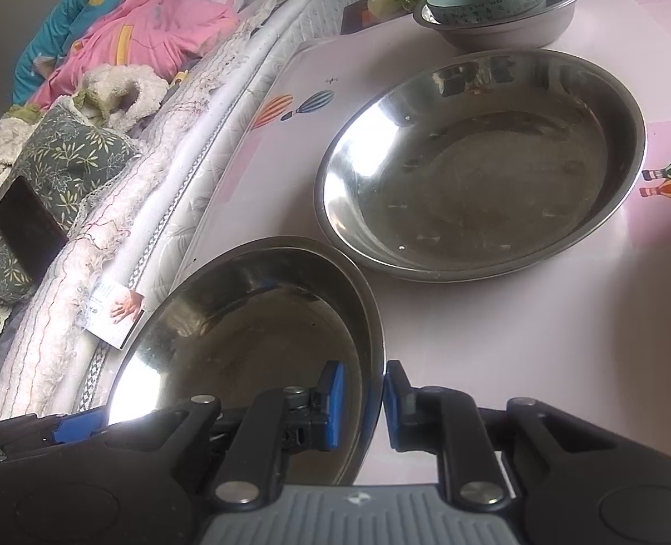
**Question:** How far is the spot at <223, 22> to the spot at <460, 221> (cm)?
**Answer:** about 83.8 cm

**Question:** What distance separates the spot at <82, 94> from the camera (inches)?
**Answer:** about 22.1 in

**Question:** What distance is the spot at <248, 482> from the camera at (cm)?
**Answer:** about 5.9 cm

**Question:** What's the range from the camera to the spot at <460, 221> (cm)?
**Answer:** about 22.8 cm

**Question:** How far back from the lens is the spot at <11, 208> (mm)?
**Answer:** about 450 mm

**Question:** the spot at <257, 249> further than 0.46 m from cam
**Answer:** no

